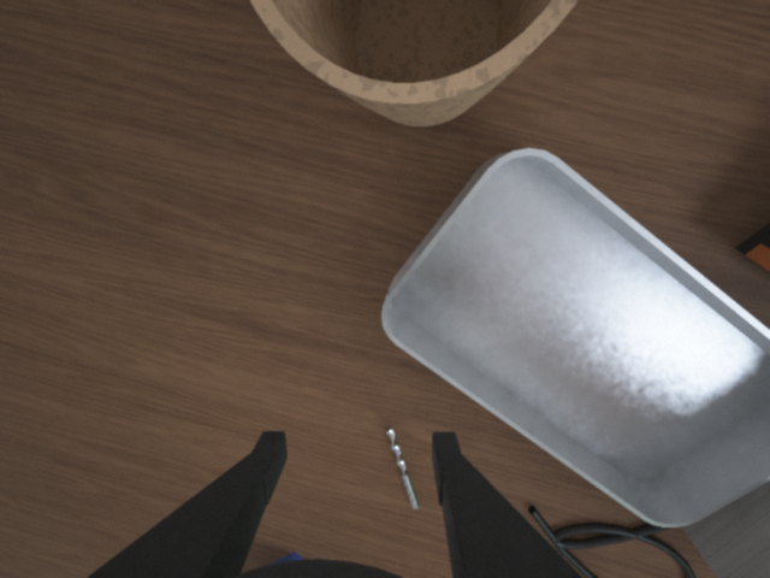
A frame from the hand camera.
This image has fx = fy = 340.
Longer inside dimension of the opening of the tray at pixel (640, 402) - 18.9 cm
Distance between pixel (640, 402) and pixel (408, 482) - 14.4 cm
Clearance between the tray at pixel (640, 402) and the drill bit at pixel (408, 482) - 6.3 cm
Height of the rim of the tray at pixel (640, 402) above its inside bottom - 2.7 cm
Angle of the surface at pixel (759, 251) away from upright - 0°
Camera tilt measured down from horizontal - 69°
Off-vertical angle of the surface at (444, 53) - 90°
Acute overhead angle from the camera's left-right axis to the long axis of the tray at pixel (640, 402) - 36°
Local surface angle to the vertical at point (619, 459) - 90°
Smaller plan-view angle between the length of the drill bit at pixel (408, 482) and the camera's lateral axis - 73°
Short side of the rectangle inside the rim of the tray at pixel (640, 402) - 9.7 cm
